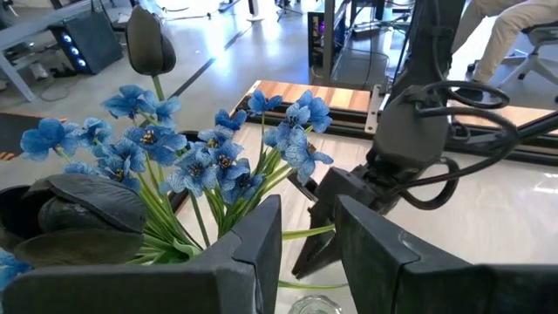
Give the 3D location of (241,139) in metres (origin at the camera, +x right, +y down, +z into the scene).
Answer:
(-0.085, -0.042, 0.602)

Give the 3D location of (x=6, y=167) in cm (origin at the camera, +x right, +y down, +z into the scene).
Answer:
(-186.0, 5.5, 188.8)

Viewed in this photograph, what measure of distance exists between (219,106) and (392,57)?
1504mm

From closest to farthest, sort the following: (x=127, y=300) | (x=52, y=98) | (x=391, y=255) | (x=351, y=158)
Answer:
(x=127, y=300)
(x=391, y=255)
(x=351, y=158)
(x=52, y=98)

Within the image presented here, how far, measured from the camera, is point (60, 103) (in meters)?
2.481

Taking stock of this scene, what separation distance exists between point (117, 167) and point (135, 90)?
0.187ft

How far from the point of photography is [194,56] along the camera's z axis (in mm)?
2935

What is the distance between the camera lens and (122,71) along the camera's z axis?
283.6 cm

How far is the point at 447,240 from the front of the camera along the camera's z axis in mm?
402

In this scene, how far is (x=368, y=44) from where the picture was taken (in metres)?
2.567

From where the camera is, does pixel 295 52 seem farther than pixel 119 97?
Yes

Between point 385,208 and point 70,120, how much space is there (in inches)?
106.63

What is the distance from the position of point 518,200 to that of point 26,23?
11.611ft

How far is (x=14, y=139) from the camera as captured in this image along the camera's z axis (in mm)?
2121

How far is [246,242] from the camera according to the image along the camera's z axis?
0.068m

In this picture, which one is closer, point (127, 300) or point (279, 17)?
point (127, 300)

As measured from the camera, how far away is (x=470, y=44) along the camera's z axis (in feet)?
8.090

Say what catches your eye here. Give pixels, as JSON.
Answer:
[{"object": "thin green stem", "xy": [305, 233]}]
